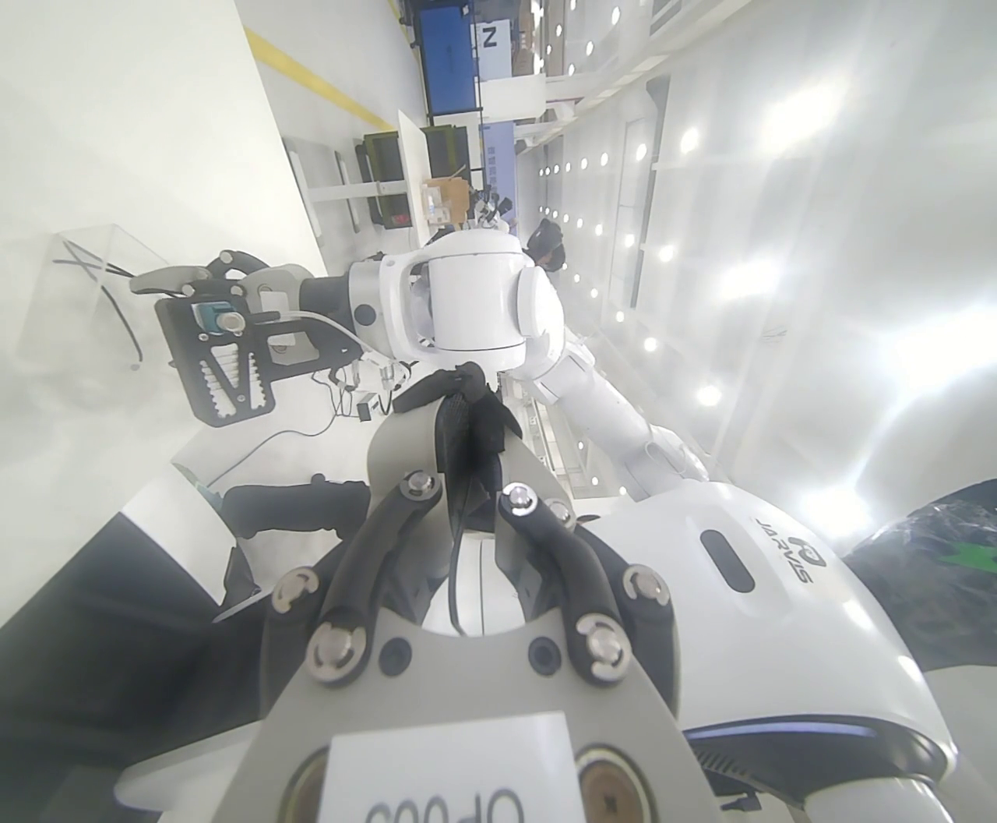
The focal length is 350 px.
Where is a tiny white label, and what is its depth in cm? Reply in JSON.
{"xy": [507, 770], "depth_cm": 4.8}
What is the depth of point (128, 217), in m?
0.291
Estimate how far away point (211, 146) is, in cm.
38.8
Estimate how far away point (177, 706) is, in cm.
50.6
